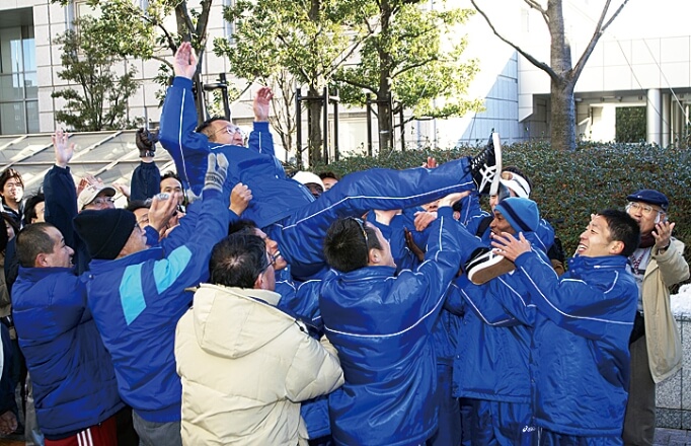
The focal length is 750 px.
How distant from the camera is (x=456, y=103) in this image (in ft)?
59.1

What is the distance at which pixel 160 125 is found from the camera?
4406 mm

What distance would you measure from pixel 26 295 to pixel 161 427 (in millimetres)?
1085

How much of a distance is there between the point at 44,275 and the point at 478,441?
262 centimetres

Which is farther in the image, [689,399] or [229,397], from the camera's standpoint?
[689,399]

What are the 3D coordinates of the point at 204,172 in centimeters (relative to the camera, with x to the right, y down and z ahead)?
(-89, -32, 474)

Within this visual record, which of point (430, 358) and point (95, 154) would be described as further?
point (95, 154)

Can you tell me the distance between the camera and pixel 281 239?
4539 millimetres

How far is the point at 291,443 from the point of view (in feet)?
11.0

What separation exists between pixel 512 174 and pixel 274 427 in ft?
8.11

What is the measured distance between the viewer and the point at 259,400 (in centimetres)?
318

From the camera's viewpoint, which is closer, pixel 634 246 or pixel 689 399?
pixel 634 246

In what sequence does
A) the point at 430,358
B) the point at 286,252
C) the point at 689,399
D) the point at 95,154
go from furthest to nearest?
the point at 95,154 → the point at 689,399 → the point at 286,252 → the point at 430,358

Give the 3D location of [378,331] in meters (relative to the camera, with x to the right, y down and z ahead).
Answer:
(0.15, 0.50, 3.47)

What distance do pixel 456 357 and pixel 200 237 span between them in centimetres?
164

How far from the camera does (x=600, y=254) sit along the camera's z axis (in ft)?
12.9

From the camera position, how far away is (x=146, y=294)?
3.58 m

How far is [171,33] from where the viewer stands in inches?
479

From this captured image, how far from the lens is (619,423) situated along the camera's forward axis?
3893 mm

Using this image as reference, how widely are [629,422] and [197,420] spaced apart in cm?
305

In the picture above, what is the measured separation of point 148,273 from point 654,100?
24.7 metres

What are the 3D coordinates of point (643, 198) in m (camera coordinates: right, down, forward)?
(1.91, -0.16, 4.81)

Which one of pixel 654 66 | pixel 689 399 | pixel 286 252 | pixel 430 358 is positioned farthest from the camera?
pixel 654 66
